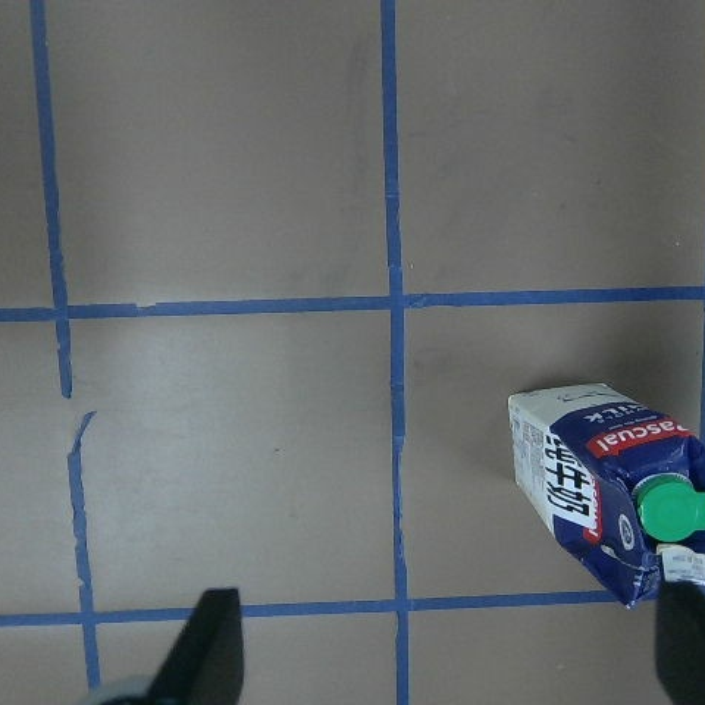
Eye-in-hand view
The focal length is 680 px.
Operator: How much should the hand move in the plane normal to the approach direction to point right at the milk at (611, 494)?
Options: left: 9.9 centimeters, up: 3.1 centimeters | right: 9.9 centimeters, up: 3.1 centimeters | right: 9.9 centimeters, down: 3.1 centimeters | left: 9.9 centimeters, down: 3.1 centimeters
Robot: right: 9.9 centimeters, down: 3.1 centimeters
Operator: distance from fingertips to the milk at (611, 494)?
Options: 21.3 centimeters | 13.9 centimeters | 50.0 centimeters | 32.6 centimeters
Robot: 21.3 centimeters
